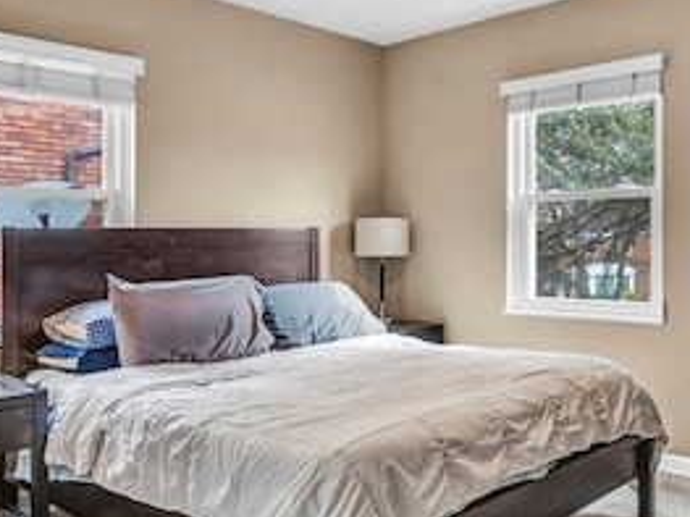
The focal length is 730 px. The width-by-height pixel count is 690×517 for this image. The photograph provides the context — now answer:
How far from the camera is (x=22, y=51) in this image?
12.7 ft

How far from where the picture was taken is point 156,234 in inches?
164

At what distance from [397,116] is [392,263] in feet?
3.39

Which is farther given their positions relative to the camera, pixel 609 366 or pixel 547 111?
pixel 547 111

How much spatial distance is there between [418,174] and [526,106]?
1.02 meters

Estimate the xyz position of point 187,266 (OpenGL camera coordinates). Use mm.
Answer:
(-789, -40, -4258)

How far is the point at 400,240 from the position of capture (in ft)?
16.0

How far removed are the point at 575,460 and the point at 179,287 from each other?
6.63 feet

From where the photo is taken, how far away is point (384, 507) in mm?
1984

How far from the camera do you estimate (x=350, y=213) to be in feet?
16.8

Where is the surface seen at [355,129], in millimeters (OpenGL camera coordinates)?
(110, 883, -5108)

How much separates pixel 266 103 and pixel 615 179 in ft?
7.14

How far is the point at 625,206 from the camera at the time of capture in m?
3.87

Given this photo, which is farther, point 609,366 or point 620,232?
point 620,232

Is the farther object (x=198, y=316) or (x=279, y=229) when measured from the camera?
(x=279, y=229)

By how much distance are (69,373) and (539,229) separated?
2.57 meters

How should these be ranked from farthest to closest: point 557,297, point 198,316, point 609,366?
1. point 557,297
2. point 198,316
3. point 609,366

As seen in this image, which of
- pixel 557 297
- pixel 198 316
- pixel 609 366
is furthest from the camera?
pixel 557 297

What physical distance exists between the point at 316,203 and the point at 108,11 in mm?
1573

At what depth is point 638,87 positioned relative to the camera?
364cm

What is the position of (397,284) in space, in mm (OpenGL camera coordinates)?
(401, -184, -5183)

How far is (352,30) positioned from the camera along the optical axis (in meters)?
4.92

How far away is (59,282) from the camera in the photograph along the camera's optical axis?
387 cm
